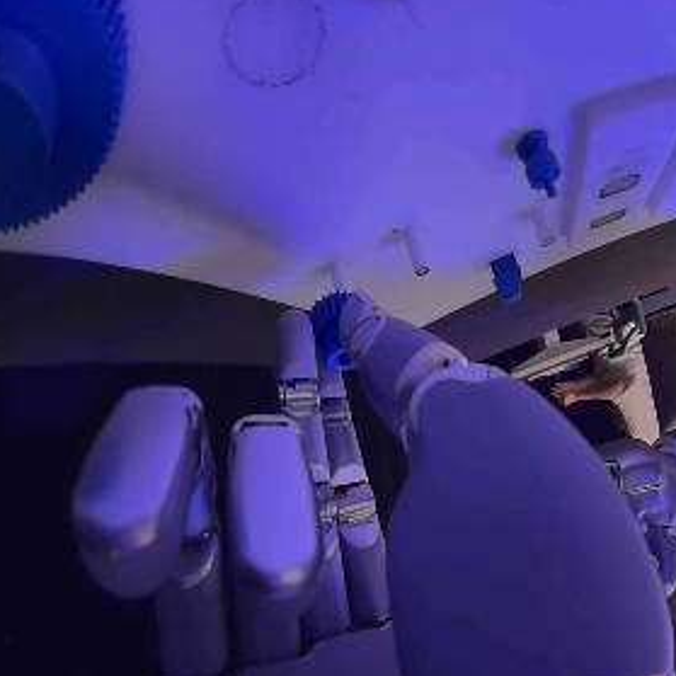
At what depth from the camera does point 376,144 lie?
0.108 metres

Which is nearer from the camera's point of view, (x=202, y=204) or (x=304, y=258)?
(x=202, y=204)

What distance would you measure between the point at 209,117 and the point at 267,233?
5.5cm

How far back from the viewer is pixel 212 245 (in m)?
0.130

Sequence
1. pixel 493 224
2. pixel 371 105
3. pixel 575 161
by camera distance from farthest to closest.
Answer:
1. pixel 493 224
2. pixel 575 161
3. pixel 371 105

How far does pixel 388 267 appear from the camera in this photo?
0.189 meters

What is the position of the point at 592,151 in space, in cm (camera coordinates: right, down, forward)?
(10.2, -7.1, 10.7)

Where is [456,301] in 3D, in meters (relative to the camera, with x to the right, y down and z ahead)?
(0.100, -0.028, 0.270)

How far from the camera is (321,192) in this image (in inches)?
4.83

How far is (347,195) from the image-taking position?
0.418ft

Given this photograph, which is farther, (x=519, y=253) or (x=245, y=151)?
(x=519, y=253)

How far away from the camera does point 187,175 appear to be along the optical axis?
0.097 meters

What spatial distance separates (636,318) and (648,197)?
1.243m

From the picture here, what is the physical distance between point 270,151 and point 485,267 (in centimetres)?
17.3

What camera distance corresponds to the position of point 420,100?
94 mm

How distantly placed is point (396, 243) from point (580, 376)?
2.019 metres

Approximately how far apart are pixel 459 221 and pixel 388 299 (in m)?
0.078

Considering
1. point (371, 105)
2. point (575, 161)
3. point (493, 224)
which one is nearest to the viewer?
point (371, 105)

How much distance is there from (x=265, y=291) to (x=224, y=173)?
3.03 inches

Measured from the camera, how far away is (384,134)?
0.105m

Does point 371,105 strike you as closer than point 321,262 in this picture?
Yes

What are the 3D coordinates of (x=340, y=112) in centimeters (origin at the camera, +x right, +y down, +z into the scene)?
(-0.1, -5.5, 9.4)

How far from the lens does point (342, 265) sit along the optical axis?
0.174 m
